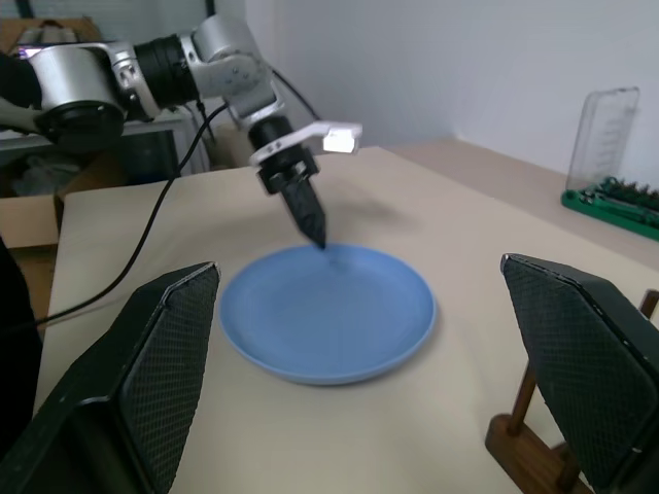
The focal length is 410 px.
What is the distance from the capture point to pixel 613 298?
2.73 inches

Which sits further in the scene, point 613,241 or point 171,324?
point 613,241

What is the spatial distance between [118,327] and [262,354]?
26.4 centimetres

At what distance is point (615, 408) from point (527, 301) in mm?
30

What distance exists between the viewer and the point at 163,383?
2.65 inches

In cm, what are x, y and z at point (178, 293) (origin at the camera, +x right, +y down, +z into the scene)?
(-2.8, 0.9, 7.7)

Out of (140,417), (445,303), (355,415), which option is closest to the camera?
(140,417)

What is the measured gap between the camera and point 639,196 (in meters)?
0.564

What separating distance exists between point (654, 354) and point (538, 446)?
0.704 ft

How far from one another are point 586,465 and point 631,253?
50.4cm

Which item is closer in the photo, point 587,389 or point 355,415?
point 587,389

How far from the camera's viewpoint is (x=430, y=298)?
355 mm

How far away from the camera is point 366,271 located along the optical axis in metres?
0.415

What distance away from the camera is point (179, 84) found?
0.368 meters

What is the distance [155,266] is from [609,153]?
0.667 metres

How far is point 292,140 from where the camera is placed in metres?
0.409

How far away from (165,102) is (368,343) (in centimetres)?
28.7

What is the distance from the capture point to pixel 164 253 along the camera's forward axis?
463 mm

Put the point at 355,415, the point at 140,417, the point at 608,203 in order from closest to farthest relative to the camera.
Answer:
1. the point at 140,417
2. the point at 355,415
3. the point at 608,203

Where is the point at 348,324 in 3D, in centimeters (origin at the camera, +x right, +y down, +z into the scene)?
(2.0, 6.8, 35.4)

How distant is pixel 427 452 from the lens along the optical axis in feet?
0.831

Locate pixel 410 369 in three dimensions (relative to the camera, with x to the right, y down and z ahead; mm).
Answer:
(65, 95, 311)

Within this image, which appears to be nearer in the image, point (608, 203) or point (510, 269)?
point (510, 269)
